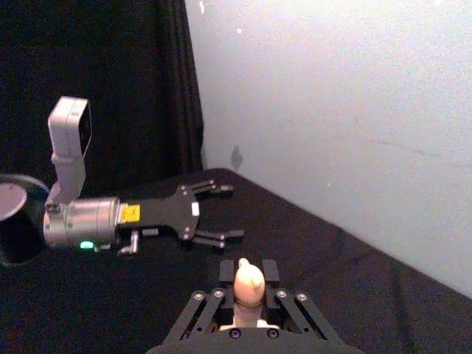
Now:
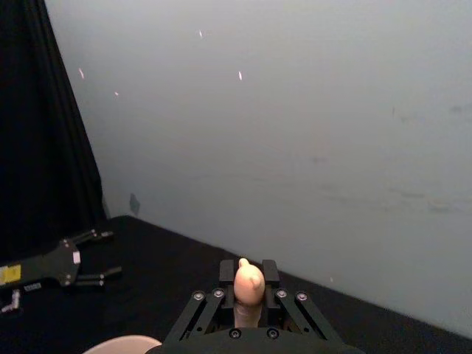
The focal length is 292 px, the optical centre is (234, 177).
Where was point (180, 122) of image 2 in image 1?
[316, 67]
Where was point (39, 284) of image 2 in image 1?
[156, 230]
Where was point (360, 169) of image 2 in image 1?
out of view
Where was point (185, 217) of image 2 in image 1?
[296, 182]
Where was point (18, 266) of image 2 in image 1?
[138, 206]
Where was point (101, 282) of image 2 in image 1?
[221, 244]
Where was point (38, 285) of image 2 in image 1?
[156, 231]
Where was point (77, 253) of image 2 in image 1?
[196, 204]
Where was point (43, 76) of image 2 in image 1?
[162, 10]
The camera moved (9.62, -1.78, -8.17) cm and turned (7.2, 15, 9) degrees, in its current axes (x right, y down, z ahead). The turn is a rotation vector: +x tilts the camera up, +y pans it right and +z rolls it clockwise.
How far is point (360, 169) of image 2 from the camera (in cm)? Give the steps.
Match in image 1: out of view, so can't triangulate
Depth by eye ≈ 39.8 cm
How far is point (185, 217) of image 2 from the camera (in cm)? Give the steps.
Match in image 1: (296, 182)
Lens distortion: small
Without the rotation = (296, 182) rotated by (-7.2, -15, -9) degrees = (222, 215)
Parallax in x = 222 − 185 = 37 px
Pixels from centre = 222 − 234 = -12 px
Depth = (focal length × move right − pixels from centre × move ahead) ÷ parallax = (292 × 9.62 − (-12) × (-8.17)) ÷ 37 = (2809.04 − 98.04) ÷ 37 = 2711 ÷ 37 = 73.3 cm
